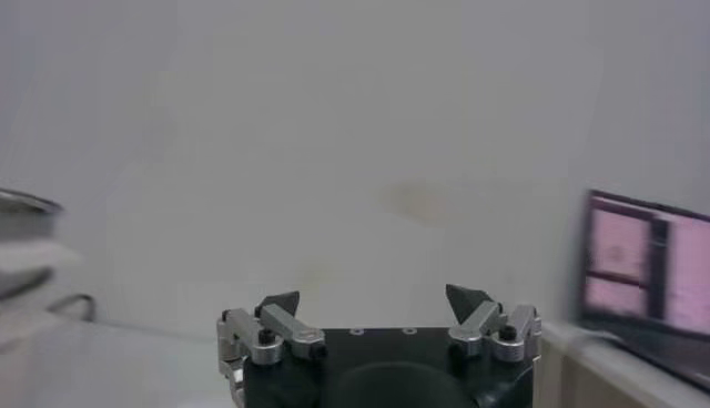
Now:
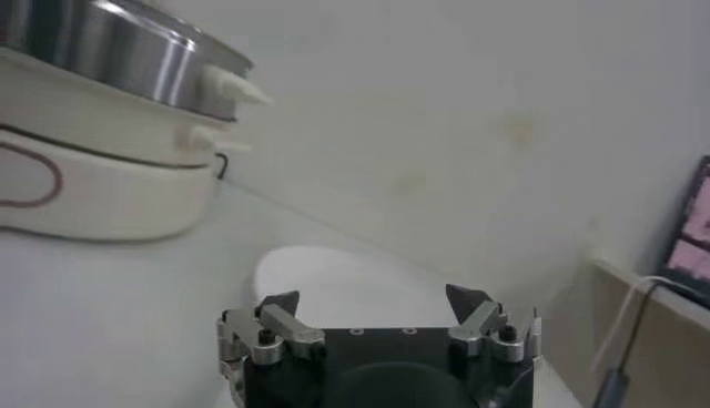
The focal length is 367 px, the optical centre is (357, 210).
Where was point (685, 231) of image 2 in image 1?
[591, 267]
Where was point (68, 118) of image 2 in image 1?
out of view
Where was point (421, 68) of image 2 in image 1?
[293, 157]
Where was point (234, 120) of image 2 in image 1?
[29, 289]
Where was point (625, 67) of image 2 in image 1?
[492, 121]
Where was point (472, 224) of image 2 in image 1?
[384, 308]
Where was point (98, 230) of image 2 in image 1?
out of view
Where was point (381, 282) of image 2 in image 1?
out of view
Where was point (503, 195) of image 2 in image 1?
[409, 270]
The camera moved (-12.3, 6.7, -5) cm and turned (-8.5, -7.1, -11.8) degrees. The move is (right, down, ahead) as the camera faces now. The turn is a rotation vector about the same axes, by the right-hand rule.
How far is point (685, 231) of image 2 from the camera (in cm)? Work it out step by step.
In image 1: (591, 267)
Lens distortion: small
Without the rotation = (591, 267) rotated by (8.5, 7.1, 11.8) degrees = (641, 269)
Shift in x = 641 − 685 = -44 px
Pixels from centre = 641 − 357 = 284 px
Depth = (focal length × move right − pixels from centre × move ahead) ÷ shift = (367 × (-12.3) − 284 × (-5)) ÷ (-44) = (-4514.1 − (-1420)) ÷ (-44) = -3094.1 ÷ (-44) = 70.3 cm
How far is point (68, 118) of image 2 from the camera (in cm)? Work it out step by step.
In image 1: out of view, so can't triangulate
Estimated depth ≈ 29.4 cm
